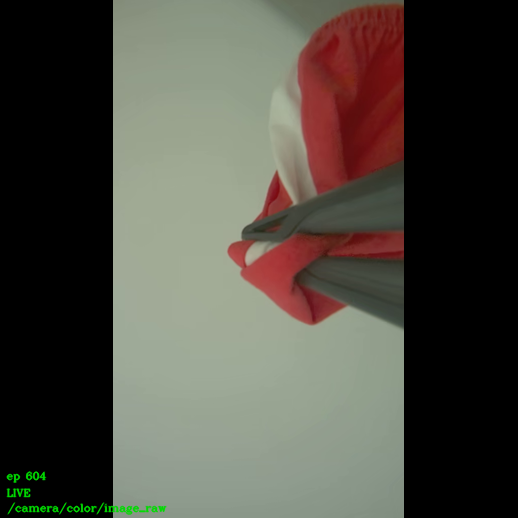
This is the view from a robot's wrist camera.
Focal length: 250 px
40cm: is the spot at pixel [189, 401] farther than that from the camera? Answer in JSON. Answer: {"result": false}
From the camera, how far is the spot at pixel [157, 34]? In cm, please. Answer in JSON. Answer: {"result_cm": 45.0}
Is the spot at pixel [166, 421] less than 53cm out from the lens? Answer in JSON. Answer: {"result": true}
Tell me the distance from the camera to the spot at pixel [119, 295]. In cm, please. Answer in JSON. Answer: {"result_cm": 34.4}
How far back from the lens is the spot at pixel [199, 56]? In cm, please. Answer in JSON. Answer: {"result_cm": 44.4}
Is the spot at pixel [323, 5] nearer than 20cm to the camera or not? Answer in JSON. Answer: {"result": false}
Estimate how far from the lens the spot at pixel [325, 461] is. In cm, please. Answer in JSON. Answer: {"result_cm": 31.1}
